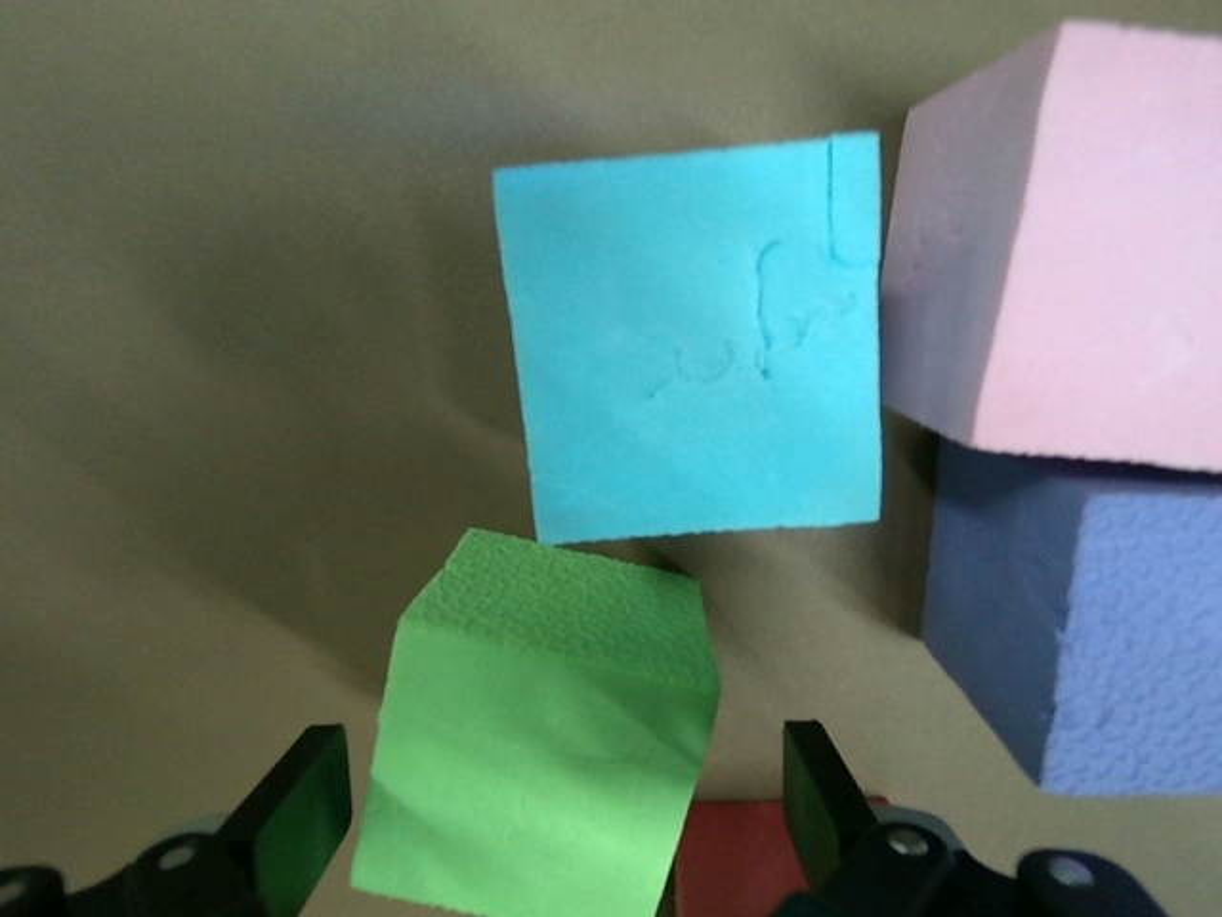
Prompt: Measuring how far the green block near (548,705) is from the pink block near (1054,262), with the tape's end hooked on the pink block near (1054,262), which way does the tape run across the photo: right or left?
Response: left

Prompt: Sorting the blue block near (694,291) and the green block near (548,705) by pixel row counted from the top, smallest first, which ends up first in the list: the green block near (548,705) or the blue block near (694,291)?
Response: the blue block

